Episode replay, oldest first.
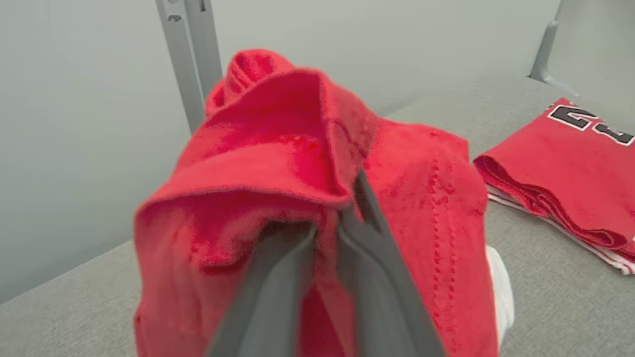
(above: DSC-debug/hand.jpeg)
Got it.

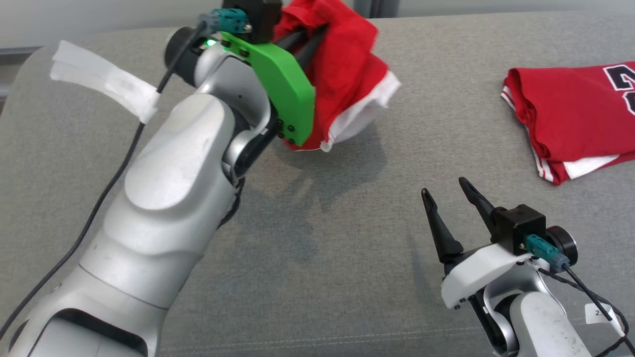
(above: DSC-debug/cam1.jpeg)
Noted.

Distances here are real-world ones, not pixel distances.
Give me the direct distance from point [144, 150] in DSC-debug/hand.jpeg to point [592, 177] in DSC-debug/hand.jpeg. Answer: I get 60.7 cm.
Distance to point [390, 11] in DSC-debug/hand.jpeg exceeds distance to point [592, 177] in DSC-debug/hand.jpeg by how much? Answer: Approximately 37.5 cm.
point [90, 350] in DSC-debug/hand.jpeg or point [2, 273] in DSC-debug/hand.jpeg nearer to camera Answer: It looks like point [90, 350] in DSC-debug/hand.jpeg is nearer.
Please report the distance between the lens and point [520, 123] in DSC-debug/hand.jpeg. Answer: Close to 54.3 cm.
